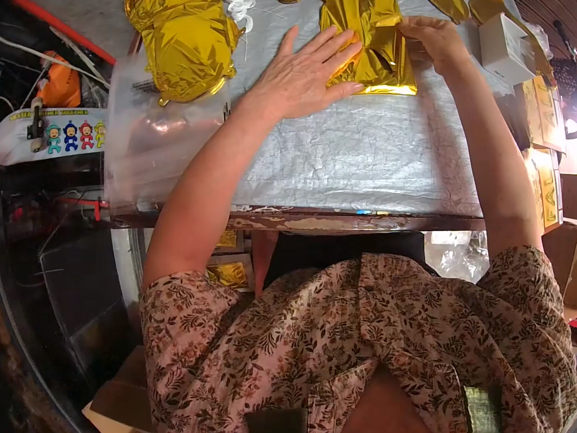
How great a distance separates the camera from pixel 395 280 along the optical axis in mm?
304

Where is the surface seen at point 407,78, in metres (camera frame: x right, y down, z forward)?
(0.169, -0.206, 0.291)

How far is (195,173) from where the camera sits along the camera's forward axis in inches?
9.90

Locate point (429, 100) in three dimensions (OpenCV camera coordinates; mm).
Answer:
(216, -184, 309)

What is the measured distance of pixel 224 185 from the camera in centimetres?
26.8

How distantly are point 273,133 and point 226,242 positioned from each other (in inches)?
22.65

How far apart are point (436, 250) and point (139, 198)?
3.963ft

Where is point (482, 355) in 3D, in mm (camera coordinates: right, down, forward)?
(173, 130, 145)

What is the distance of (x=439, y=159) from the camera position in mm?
320

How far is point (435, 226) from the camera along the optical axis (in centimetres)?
33.2

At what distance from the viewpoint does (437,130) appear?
31.5cm

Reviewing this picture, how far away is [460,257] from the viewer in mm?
1047

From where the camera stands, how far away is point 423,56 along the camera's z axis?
0.287 metres

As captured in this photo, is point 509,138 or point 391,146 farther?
point 391,146

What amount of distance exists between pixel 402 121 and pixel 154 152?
36.8cm

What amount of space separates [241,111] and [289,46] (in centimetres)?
13.7

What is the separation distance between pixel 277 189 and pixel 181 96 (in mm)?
201

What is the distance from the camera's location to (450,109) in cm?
30.8

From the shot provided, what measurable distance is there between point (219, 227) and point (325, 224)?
5.30 inches
